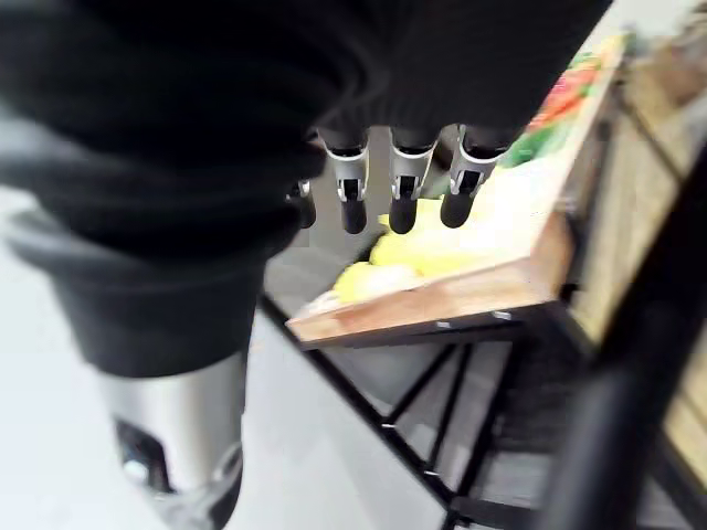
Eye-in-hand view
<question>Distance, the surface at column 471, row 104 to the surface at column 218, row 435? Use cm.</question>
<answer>11.2 cm</answer>
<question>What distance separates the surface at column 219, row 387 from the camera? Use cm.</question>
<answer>9.1 cm</answer>
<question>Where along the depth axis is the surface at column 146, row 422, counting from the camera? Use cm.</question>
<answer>8.7 cm</answer>
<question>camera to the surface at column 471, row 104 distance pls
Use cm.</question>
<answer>7.6 cm</answer>
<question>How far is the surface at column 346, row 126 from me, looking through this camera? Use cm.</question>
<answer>8.6 cm</answer>
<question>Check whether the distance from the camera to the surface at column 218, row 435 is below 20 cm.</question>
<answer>yes</answer>
